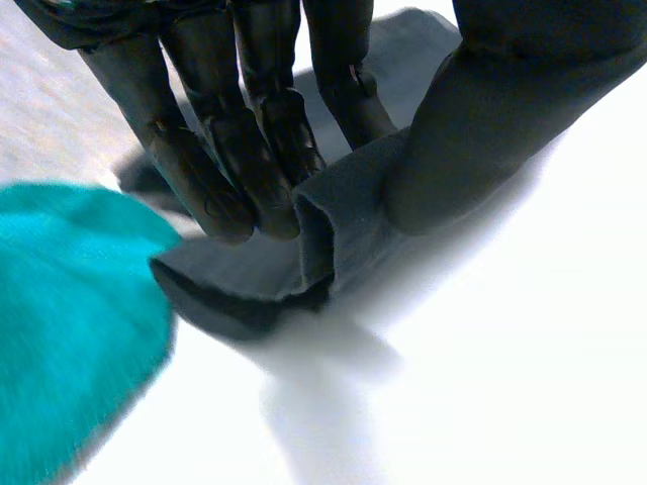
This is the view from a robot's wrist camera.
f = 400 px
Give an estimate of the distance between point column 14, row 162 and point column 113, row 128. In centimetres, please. 14.1
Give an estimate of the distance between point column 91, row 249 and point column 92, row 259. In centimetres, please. 1.2
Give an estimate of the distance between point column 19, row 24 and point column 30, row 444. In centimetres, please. 54.5
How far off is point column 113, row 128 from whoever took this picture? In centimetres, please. 62.2
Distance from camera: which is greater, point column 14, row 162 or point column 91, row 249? point column 14, row 162
